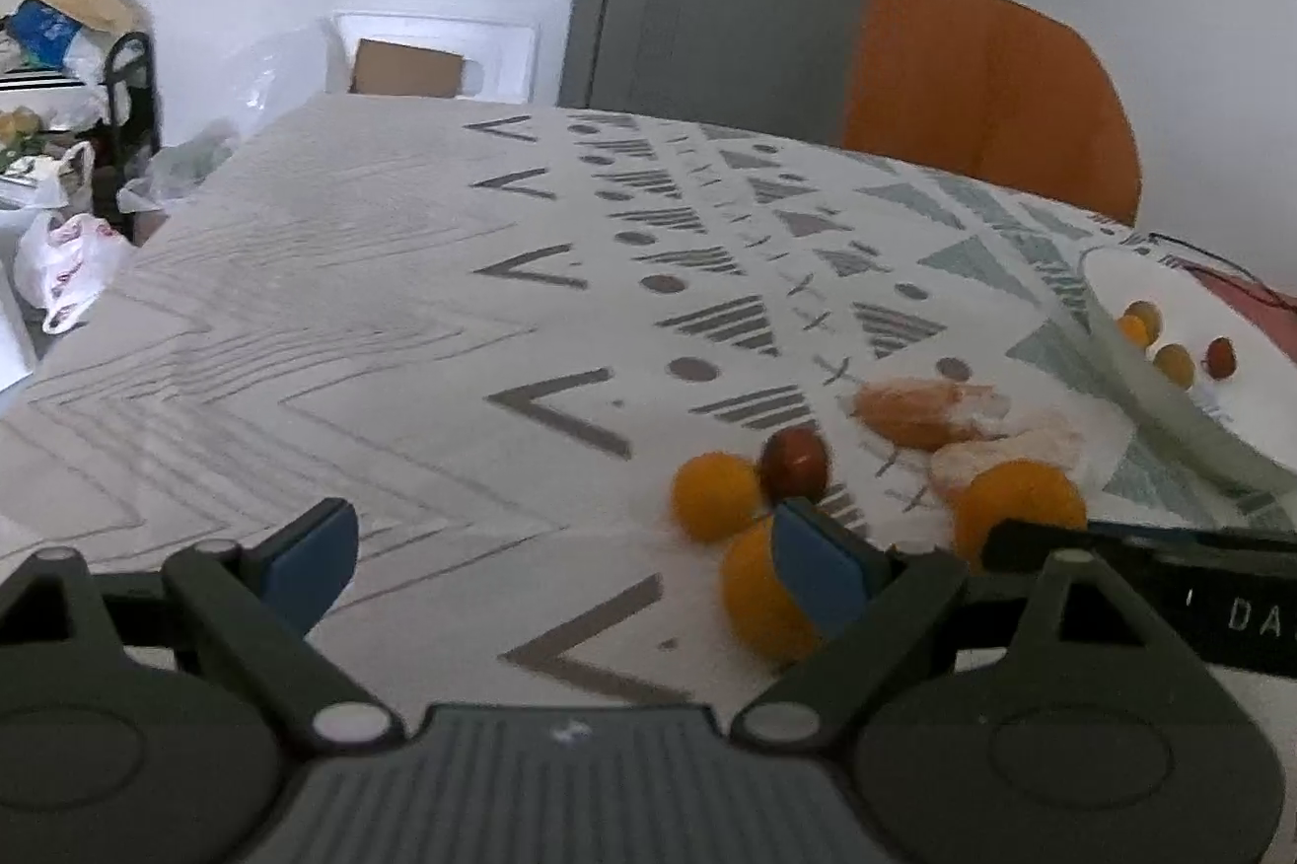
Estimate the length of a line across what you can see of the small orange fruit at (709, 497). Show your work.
Actual size: about 2.6 cm
Opposite edges: (673, 507), (760, 484)
Apparent size = sqrt((760 - 673)^2 + (507 - 484)^2) = 90 px
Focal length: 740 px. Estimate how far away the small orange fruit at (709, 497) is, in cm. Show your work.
Depth = focal length * actual size / apparent size = 740 * 2.6 / 90 = 21.4 cm
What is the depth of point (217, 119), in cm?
151.9
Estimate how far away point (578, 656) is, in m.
0.166
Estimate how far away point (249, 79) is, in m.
1.416
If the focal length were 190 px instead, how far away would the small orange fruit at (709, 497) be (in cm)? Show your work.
Depth = focal length * actual size / apparent size = 190 * 2.6 / 90 = 5.5 cm
